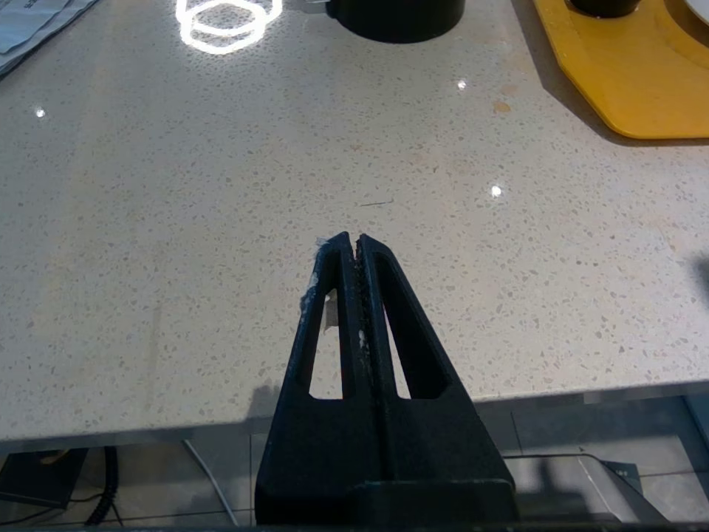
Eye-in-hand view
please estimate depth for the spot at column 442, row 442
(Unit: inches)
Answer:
3.1 inches
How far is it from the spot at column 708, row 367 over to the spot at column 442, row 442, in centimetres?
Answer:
31.1 centimetres
